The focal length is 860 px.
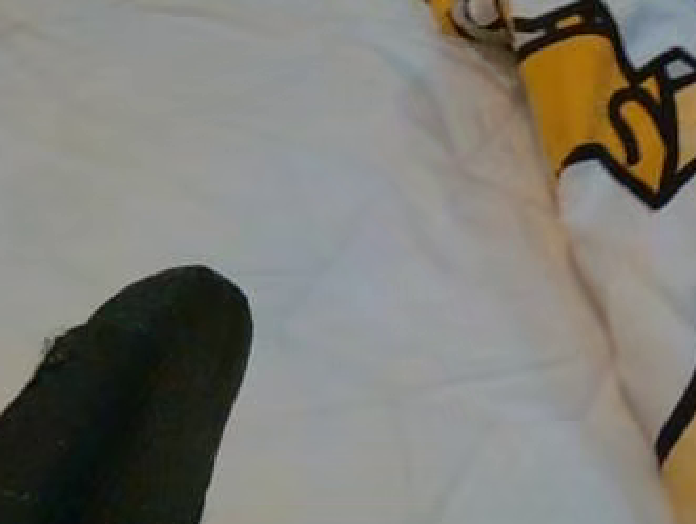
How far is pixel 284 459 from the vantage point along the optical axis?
0.303 meters

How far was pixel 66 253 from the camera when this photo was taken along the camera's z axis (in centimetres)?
38.9

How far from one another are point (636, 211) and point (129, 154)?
0.816 feet

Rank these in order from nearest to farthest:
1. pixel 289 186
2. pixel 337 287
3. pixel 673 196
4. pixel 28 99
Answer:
pixel 673 196, pixel 337 287, pixel 289 186, pixel 28 99

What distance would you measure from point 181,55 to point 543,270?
0.251 m

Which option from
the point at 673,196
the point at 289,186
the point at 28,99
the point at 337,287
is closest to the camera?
the point at 673,196

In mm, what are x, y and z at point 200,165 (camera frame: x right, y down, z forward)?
(-68, -46, 417)

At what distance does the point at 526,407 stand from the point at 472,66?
207 millimetres

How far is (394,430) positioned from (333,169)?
142mm

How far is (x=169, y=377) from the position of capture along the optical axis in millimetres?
82

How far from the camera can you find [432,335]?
0.329 meters

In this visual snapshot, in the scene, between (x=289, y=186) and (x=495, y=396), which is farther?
(x=289, y=186)

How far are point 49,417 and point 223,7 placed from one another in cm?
47.3

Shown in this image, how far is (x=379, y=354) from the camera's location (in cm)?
32.6

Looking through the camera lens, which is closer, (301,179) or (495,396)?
(495,396)

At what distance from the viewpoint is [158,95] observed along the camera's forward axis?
46.2cm

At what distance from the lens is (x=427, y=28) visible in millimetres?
472

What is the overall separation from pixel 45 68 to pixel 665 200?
0.355 meters

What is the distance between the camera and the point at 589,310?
12.78 inches

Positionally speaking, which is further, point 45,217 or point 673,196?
point 45,217

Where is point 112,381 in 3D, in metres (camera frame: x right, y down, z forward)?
(-0.020, 0.010, 0.076)

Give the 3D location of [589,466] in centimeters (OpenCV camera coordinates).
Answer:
(8.1, 6.9, 28.5)

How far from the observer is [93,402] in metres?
0.073
